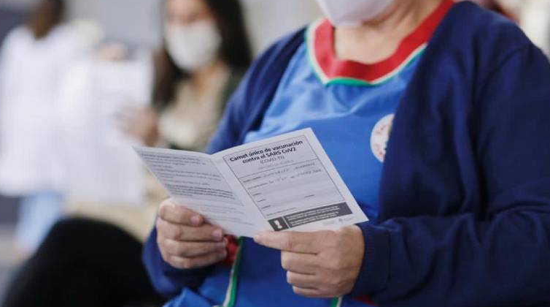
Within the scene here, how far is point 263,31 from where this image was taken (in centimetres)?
927

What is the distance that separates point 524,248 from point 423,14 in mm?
648

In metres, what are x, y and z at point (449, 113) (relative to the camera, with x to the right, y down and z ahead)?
(0.27, -0.06, 2.43)

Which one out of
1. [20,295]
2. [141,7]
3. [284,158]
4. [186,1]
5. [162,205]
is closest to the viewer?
[284,158]

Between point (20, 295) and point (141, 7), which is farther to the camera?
point (141, 7)

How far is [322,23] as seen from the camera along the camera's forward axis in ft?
9.86

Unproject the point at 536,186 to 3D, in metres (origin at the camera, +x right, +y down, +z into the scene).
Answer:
(0.37, 0.05, 2.23)

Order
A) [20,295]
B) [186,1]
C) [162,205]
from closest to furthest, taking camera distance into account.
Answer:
[162,205] → [20,295] → [186,1]

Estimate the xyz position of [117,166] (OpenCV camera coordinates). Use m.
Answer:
(-0.69, 0.06, 6.77)

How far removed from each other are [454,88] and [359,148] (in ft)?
0.61

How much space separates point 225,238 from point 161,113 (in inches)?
122

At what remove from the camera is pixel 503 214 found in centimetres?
226

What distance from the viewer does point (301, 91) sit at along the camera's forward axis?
278 cm

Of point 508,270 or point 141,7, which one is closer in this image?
point 508,270

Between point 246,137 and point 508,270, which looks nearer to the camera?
point 508,270

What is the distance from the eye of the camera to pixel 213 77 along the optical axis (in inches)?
221

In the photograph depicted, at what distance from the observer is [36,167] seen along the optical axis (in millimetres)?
10131

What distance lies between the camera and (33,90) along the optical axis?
10686mm

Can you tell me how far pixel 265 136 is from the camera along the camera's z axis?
2744 mm

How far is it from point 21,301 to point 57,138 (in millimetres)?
6644

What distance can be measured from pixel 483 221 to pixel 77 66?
6740 mm

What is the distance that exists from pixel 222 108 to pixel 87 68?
227 cm

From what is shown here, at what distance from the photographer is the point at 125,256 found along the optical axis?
386cm
